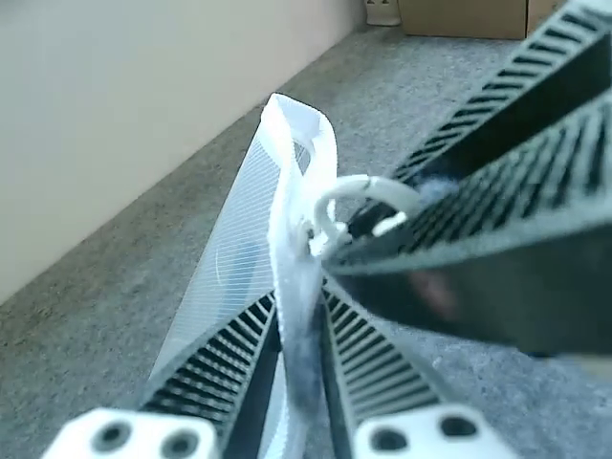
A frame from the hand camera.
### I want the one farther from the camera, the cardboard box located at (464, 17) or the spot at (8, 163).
cardboard box located at (464, 17)

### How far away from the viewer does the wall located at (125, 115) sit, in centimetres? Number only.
46

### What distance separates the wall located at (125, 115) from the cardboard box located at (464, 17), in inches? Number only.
15

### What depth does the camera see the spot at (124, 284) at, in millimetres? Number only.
376

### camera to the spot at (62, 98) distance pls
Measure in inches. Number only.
16

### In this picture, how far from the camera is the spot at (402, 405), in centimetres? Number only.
8

